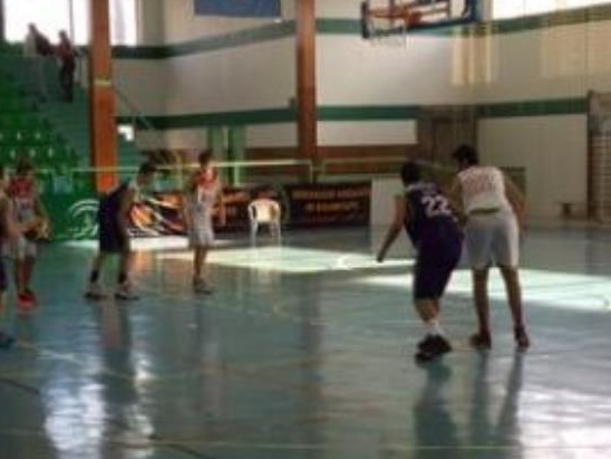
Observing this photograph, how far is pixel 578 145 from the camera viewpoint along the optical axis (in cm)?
3068

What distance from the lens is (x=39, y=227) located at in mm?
14975

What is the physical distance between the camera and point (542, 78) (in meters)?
31.6

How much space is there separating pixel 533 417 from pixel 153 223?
1863cm

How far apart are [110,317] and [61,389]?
4.22 meters

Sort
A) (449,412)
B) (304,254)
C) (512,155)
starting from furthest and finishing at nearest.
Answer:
1. (512,155)
2. (304,254)
3. (449,412)

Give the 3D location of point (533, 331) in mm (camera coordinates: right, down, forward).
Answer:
(2204, 988, 12533)

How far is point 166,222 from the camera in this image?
26.6 metres

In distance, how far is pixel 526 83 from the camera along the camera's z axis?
32.0 metres

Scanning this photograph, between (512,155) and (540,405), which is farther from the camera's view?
(512,155)

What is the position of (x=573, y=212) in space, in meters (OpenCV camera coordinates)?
(6.32, -0.38, 30.77)

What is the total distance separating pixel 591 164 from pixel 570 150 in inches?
30.7

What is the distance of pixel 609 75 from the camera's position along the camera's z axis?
1175 inches

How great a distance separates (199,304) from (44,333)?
275 cm

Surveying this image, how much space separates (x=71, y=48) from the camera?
35.4 metres

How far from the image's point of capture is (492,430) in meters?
8.07

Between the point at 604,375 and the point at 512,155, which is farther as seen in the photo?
the point at 512,155

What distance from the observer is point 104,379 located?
10084mm

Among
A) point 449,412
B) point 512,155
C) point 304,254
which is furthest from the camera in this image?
point 512,155

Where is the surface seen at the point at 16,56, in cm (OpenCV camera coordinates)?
(-834, -498, 3673)

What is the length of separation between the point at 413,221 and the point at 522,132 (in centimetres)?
2155

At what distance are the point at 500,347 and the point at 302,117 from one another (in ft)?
63.5

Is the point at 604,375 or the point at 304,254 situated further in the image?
the point at 304,254
